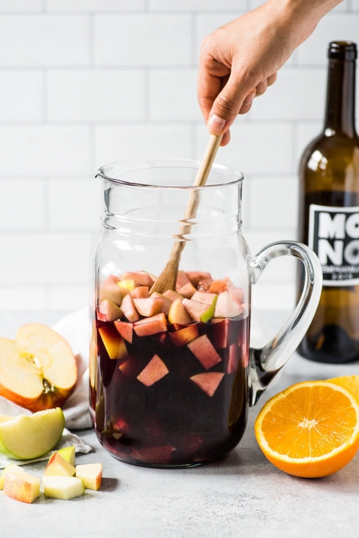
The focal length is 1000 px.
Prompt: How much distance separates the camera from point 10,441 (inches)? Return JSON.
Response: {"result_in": 31.2}

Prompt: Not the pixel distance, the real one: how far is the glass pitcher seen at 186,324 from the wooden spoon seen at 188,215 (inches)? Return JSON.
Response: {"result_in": 3.3}

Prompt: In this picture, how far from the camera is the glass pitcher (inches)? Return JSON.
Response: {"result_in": 30.2}

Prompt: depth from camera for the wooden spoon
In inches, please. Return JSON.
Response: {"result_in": 30.7}

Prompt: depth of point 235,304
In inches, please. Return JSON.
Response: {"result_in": 31.3}

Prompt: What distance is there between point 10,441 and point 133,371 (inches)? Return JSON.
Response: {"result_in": 4.5}

